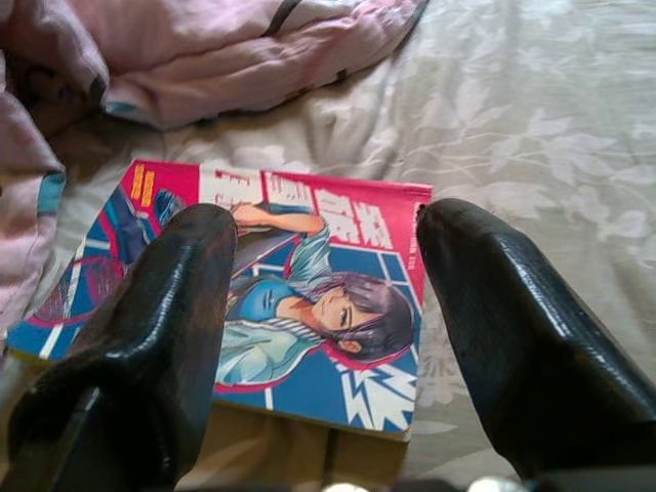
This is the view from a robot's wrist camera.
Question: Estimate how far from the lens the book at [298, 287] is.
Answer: That's 8.8 in.

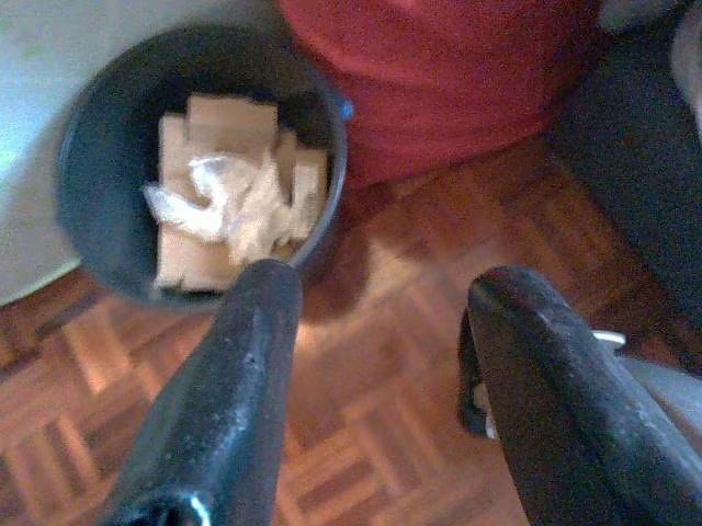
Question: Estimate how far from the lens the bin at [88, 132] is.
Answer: That's 18.5 in.

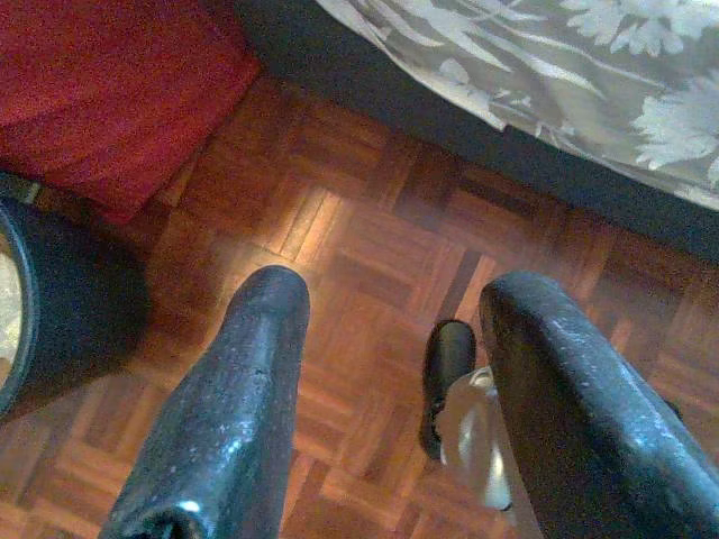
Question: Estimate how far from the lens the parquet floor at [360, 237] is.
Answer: That's 26.3 in.

